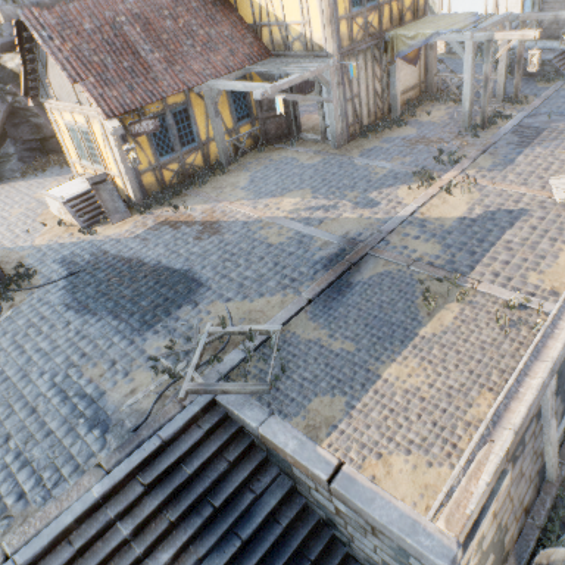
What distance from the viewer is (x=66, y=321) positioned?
410 inches

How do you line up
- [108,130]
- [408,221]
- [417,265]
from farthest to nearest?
[108,130], [408,221], [417,265]

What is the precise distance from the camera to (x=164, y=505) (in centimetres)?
721

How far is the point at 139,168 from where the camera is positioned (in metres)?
14.0

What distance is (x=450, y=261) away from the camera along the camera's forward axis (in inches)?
389

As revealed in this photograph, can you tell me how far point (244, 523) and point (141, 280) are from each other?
19.6 ft

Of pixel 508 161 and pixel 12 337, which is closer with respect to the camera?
pixel 12 337

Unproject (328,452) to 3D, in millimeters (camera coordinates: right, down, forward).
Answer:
(662, 2382, 6883)

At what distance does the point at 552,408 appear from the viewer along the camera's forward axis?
815cm

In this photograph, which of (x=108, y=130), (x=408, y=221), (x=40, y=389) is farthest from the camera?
(x=108, y=130)

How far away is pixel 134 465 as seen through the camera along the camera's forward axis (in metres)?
7.21

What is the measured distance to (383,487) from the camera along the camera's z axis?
20.9 ft

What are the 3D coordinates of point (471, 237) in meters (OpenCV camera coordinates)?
(4.23, -1.04, 10.43)

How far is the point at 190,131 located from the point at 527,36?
33.9 ft

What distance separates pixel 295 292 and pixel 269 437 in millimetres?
3445

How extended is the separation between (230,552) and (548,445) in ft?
18.6

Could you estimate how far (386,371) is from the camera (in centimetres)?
788

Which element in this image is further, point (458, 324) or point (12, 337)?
point (12, 337)

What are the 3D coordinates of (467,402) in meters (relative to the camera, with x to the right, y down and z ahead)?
(2.76, 1.76, 7.16)

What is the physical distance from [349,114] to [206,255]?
7.67 metres

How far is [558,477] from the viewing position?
8960 millimetres

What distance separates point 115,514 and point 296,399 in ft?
9.92

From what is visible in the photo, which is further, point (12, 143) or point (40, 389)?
point (12, 143)
